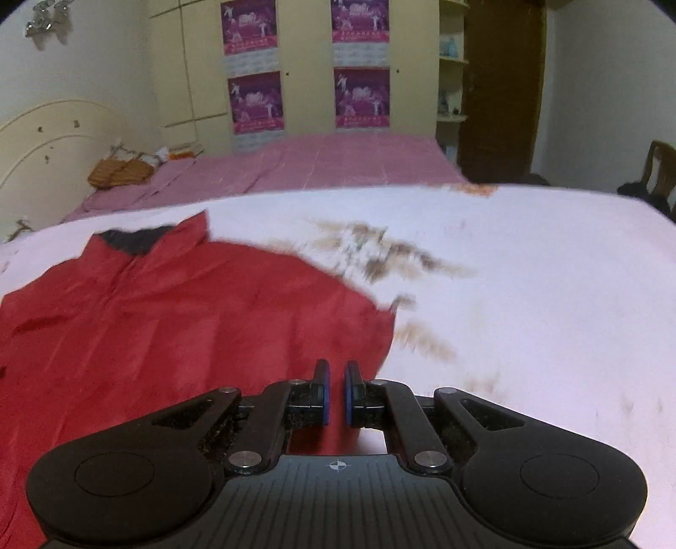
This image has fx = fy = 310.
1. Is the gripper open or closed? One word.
Closed
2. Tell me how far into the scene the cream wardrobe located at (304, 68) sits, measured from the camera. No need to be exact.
1.8 metres.
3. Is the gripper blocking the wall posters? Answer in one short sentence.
No, the posters are in clear view above the gripper.
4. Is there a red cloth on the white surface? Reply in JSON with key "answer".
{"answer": "yes"}
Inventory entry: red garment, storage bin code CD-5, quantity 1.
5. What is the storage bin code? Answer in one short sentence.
The storage bin code is CD-5.
